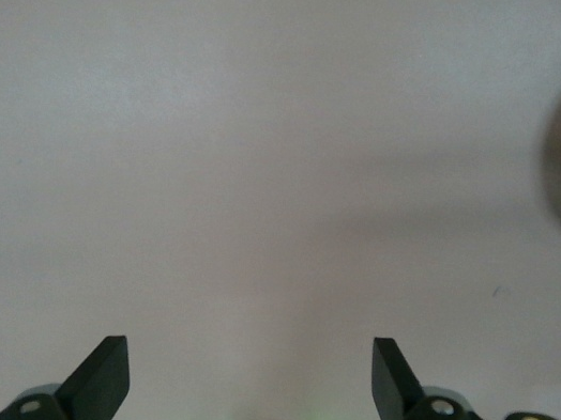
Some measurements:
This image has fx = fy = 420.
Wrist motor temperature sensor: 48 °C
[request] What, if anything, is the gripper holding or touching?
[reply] The gripper doesn't appear to be holding anything.
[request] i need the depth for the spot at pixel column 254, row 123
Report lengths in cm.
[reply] 59.4 centimeters.
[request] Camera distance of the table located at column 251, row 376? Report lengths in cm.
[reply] 68.9 centimeters.
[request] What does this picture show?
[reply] Two dark gripper fingers reach in over a plain, pale, smooth surface, with a blurry brownish object partly visible at the right edge.
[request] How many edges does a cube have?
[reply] A cube has 12 edges.
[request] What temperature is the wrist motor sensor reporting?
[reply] The wrist motor sensor is reporting 48 °C.
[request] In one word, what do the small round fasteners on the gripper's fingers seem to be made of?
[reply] Metal
